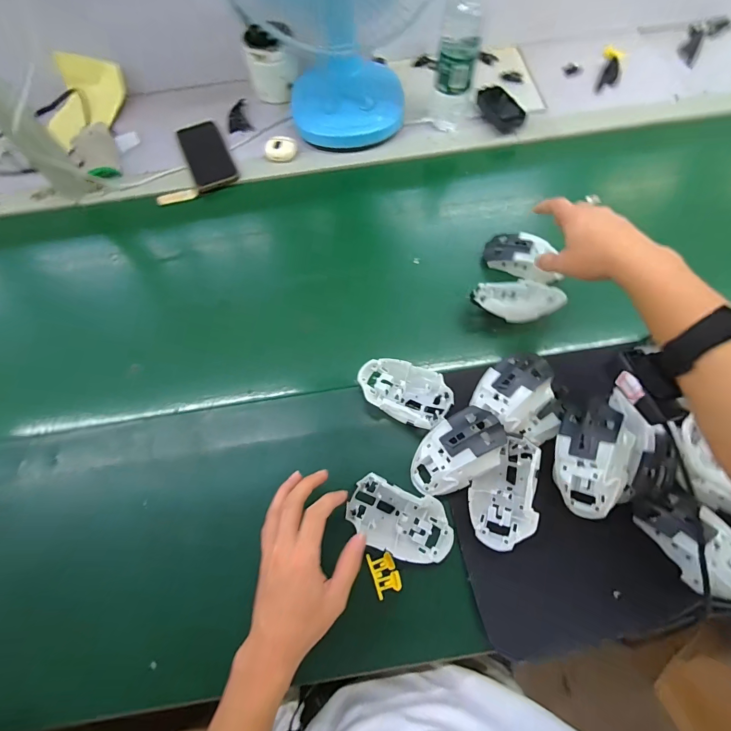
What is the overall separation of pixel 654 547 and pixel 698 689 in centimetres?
39.4

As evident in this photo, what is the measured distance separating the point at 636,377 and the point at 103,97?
969 mm

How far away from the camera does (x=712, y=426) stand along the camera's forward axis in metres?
0.28

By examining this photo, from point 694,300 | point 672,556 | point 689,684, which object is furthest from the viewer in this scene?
point 689,684

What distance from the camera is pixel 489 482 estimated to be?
41.4cm

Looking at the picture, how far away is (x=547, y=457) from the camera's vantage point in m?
0.41

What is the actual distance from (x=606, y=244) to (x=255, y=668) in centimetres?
48.0

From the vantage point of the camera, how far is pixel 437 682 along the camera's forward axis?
377 millimetres

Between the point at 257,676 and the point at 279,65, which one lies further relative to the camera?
the point at 279,65

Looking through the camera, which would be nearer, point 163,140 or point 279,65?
point 279,65

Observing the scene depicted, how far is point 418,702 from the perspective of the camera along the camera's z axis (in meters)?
0.35

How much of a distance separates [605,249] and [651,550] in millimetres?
311

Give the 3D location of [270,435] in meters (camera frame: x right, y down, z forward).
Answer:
(-0.124, 0.091, 0.479)

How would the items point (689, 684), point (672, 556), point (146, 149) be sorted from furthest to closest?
point (146, 149) → point (689, 684) → point (672, 556)

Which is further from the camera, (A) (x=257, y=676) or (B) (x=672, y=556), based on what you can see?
(B) (x=672, y=556)

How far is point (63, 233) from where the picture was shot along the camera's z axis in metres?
0.68

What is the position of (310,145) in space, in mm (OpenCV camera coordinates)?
(-95, -382, 637)

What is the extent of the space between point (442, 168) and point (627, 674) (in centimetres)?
120.5

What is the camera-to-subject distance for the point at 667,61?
2.329 ft

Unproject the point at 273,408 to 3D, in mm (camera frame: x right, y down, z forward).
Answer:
(-120, 56, 478)

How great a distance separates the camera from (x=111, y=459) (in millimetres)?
452

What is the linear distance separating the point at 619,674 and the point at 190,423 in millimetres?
1126

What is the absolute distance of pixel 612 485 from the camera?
0.36 meters
